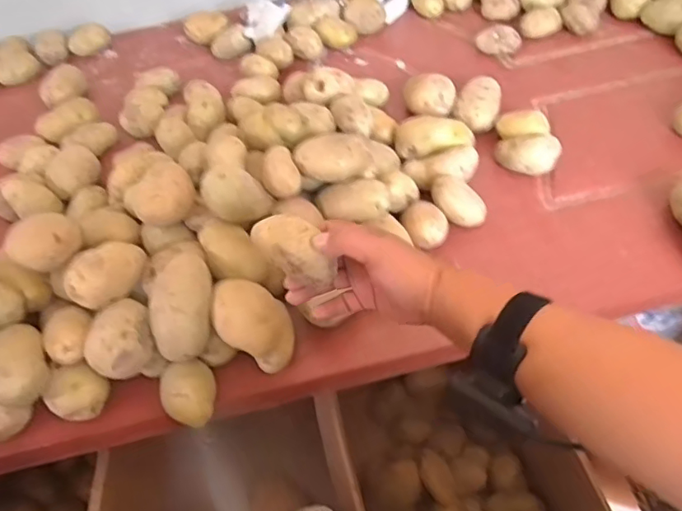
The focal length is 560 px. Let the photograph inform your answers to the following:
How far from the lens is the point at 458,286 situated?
0.42m

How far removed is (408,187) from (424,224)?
0.05 meters

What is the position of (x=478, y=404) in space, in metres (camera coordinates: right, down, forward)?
(0.104, 0.112, 0.421)

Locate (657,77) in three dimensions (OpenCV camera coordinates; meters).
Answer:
(0.459, -0.259, 0.810)

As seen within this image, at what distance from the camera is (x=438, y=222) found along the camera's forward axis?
0.64m

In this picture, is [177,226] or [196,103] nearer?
[177,226]

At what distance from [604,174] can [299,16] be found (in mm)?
536

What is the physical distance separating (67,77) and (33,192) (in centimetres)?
25.6

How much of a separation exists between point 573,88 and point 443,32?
237 mm

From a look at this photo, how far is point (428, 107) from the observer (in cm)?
76.3

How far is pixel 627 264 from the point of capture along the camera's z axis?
617 mm

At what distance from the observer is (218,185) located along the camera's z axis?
56.2cm

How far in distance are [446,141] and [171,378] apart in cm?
42.9

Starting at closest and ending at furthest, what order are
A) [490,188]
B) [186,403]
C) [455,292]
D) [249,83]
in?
[455,292], [186,403], [490,188], [249,83]

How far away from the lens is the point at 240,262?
57.2cm

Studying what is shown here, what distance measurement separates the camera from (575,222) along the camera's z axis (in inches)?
26.52

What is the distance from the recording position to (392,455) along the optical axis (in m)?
0.92

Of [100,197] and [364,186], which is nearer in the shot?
[364,186]

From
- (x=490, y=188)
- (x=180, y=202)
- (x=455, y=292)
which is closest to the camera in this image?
(x=455, y=292)

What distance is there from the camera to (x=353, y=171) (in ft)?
2.01

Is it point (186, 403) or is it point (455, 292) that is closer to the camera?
point (455, 292)

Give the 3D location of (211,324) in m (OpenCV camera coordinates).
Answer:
(-0.125, 0.067, 0.540)

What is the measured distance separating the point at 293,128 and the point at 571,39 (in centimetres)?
52.9
